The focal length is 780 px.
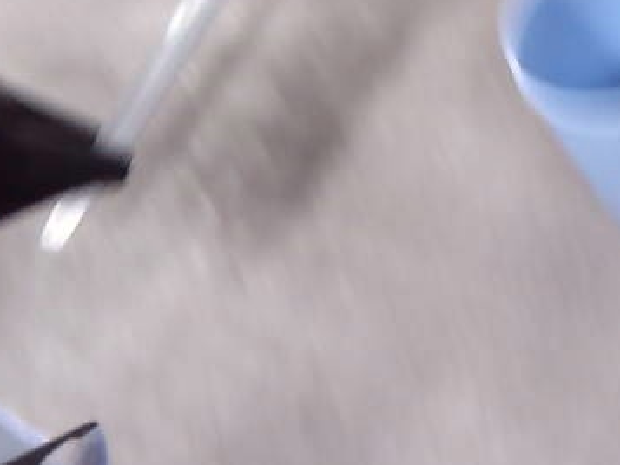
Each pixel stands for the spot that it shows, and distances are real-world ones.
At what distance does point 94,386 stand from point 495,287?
0.793 ft

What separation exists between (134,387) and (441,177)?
20.7 cm

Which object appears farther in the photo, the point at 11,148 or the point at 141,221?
the point at 141,221

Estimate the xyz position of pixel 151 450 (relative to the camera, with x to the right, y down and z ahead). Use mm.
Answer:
(-84, 116, 420)

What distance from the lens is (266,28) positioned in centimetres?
52.6

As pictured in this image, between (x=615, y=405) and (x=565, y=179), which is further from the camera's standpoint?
(x=565, y=179)

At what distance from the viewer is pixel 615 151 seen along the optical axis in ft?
0.907

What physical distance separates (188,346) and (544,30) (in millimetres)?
254

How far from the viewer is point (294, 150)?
467mm

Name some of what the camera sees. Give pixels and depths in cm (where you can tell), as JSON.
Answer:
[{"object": "table", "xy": [386, 363], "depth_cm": 37.3}, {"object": "brush", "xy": [186, 25]}]

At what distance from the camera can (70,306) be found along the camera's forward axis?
50.2 centimetres

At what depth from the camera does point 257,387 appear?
15.89 inches

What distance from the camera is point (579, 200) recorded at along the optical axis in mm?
361

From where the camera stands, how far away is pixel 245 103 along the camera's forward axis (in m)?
0.505

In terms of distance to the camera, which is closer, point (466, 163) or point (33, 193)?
point (33, 193)

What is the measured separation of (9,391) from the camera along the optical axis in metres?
0.494

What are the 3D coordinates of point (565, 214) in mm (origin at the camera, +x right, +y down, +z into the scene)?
(120, -9, 362)

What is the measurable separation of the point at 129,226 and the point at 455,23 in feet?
0.769
